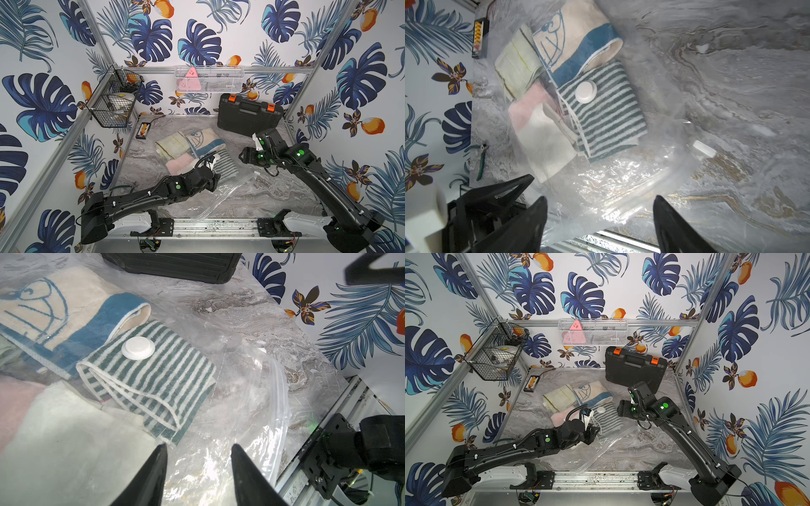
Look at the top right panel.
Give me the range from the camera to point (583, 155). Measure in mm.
382 mm
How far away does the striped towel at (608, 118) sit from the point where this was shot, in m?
0.339 m
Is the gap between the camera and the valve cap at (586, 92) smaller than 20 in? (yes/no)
yes
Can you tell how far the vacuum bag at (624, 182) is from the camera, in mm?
344 mm
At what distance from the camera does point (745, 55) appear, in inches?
10.7 in
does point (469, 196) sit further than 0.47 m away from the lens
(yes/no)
no
